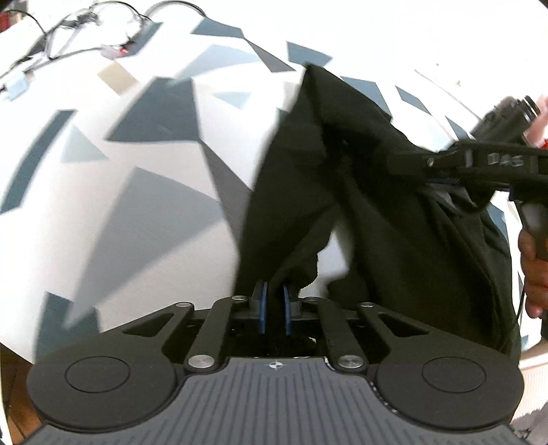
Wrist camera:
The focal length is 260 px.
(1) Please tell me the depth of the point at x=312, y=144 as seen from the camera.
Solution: 218 mm
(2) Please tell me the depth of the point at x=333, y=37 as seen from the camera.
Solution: 422 mm
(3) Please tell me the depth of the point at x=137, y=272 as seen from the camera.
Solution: 172 mm
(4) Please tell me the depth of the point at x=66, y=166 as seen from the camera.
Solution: 186 mm
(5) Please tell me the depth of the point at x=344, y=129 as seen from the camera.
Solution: 223 mm
